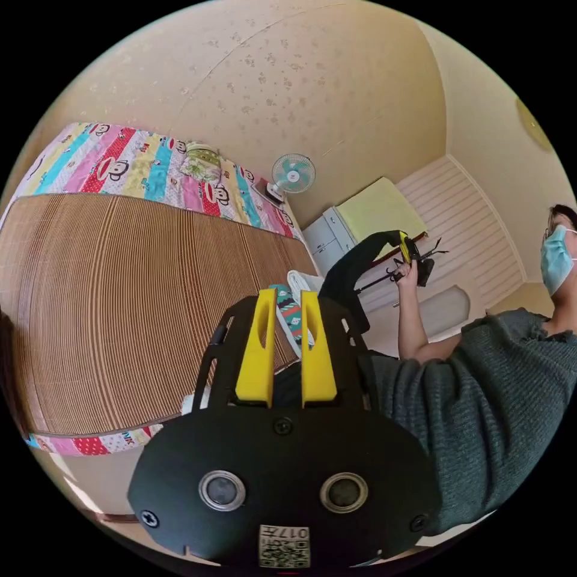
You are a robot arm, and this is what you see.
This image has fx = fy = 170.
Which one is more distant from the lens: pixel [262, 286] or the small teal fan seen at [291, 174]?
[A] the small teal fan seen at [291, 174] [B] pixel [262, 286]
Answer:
A
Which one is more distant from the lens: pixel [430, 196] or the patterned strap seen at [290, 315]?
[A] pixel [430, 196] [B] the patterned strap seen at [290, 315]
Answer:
A
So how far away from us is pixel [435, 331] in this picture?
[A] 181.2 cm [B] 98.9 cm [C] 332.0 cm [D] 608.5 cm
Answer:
A
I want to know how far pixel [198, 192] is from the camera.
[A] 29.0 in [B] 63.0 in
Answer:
A
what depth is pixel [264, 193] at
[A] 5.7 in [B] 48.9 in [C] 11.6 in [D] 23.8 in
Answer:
B
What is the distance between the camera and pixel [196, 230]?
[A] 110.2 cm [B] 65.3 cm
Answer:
B
